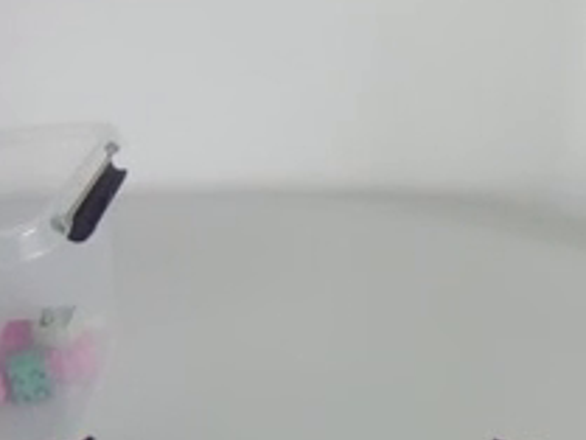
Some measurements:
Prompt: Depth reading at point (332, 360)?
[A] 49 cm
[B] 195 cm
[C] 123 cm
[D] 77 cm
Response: [A]

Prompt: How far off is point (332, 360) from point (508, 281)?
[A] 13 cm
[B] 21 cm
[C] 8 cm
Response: [B]

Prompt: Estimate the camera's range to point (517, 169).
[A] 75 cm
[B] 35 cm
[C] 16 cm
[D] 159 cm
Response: [A]

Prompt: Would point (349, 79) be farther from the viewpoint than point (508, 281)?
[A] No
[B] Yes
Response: [B]

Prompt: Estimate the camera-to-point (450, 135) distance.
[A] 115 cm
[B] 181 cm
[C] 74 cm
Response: [C]

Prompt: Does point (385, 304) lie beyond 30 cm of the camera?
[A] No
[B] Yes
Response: [B]

